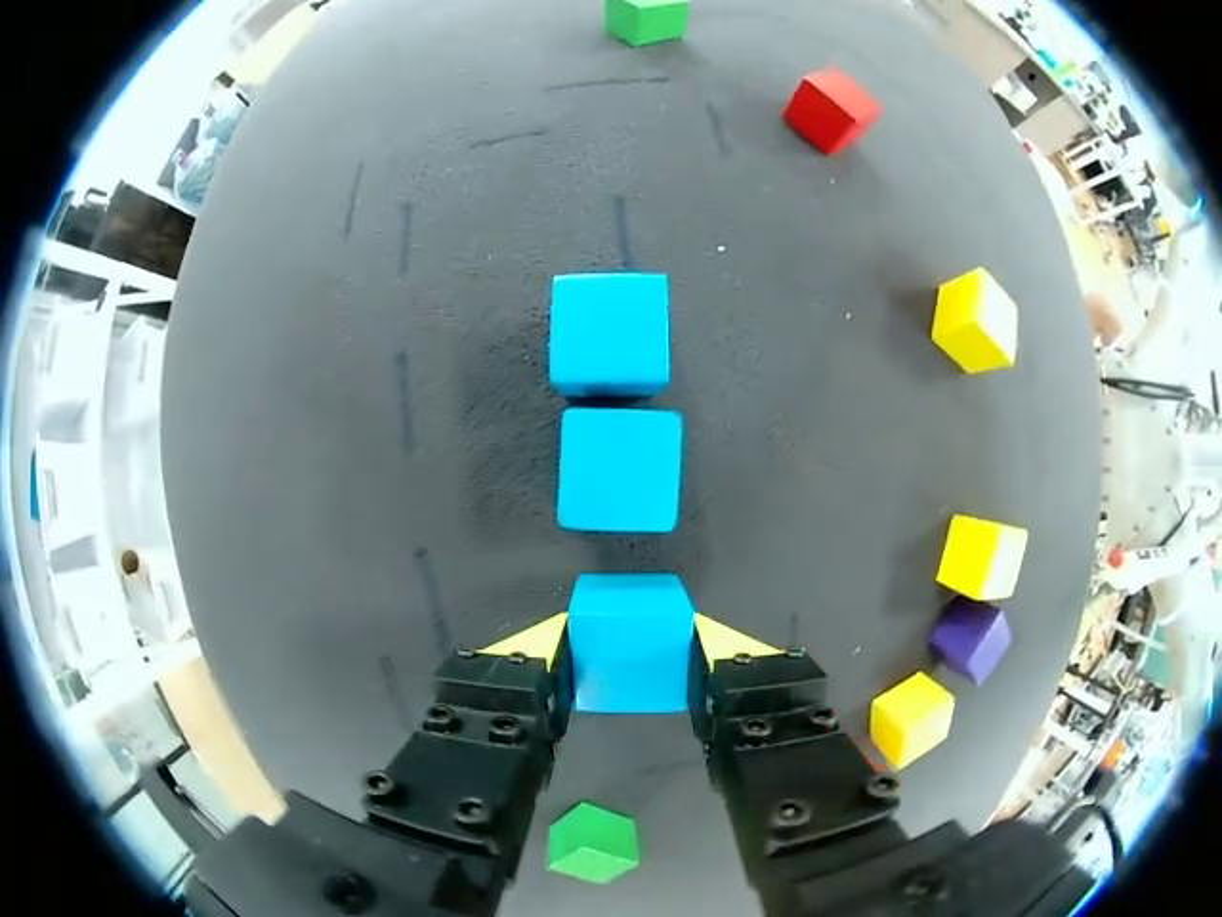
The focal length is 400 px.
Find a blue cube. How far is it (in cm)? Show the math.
Pixel: (608, 348)
Opposite edges: (550, 335), (667, 335)
Apparent span = 667 - 550 = 117 px
Actual span ≈ 3.0 cm
Depth = focal length * actual span / apparent span = 400 * 3.0 / 117 = 10.3 cm
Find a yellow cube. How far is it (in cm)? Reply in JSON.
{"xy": [909, 715], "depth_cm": 11.7}
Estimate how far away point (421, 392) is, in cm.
12.6
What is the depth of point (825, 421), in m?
0.131
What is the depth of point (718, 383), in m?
0.129
